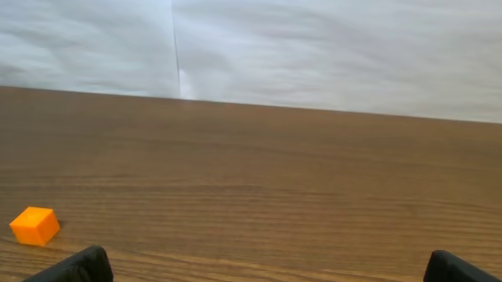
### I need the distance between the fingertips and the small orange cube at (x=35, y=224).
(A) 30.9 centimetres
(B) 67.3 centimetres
A

